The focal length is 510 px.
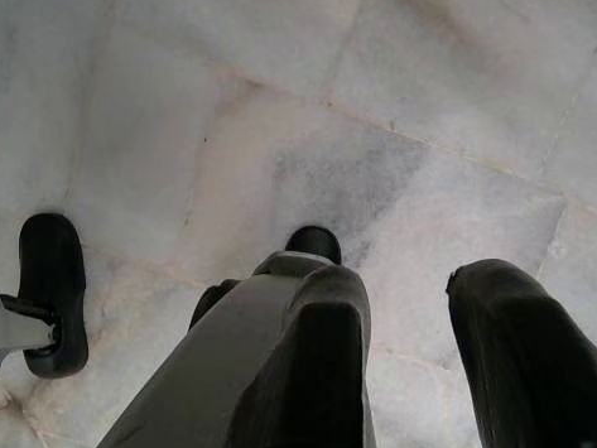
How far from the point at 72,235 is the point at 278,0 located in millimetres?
380

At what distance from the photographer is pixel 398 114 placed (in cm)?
60.6

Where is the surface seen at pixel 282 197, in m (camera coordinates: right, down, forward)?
(-0.019, -0.032, 0.622)

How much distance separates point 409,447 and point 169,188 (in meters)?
0.444

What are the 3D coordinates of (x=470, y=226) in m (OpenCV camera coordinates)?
(0.210, 0.003, 0.606)

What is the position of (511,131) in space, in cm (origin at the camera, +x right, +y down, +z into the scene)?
(25.7, -11.1, 59.5)

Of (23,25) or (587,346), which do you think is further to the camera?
(23,25)

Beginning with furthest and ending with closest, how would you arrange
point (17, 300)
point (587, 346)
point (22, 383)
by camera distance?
point (22, 383) > point (17, 300) > point (587, 346)

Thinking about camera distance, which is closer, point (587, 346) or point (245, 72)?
point (587, 346)

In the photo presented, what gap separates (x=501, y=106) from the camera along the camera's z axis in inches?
23.40

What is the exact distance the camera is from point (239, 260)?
632mm

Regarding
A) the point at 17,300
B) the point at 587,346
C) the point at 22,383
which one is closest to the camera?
the point at 587,346

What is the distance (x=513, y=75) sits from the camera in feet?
1.943

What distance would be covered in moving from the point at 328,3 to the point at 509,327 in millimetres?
612

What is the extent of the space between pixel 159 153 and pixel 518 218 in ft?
1.460

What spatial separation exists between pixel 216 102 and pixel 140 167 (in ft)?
0.400

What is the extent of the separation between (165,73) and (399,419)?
518mm

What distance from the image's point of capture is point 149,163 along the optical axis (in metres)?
0.634

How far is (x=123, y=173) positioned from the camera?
2.094ft

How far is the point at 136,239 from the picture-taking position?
0.643 meters

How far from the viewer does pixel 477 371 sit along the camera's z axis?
0.085m

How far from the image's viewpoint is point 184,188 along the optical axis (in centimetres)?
63.2
